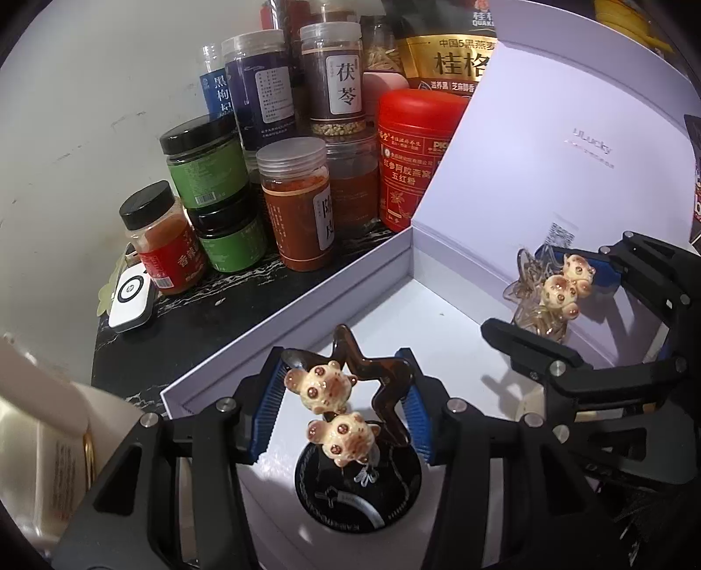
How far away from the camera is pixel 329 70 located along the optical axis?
7.39 inches

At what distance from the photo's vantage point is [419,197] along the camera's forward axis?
248 mm

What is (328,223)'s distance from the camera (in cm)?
24.5

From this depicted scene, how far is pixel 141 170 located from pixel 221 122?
18.4cm

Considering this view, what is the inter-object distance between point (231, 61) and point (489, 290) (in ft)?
0.949

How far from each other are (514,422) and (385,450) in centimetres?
7.8

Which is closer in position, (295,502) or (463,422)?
(463,422)

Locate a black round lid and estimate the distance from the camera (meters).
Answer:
(359, 491), 0.106 meters

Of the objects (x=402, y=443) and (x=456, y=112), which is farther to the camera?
(x=456, y=112)

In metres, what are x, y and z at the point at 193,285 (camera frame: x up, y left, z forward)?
(-0.005, 0.159, 0.257)

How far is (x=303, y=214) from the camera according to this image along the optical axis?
221 millimetres

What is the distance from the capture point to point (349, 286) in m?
0.197

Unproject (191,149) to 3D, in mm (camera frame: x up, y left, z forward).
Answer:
(107, 124, 177)

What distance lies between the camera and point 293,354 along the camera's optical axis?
0.324 ft

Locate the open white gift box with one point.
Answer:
(289, 303)

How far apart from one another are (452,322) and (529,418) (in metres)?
0.153

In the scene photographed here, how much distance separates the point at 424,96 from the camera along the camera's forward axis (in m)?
0.201

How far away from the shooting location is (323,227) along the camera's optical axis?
24.1 cm

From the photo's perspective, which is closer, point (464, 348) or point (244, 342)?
point (244, 342)
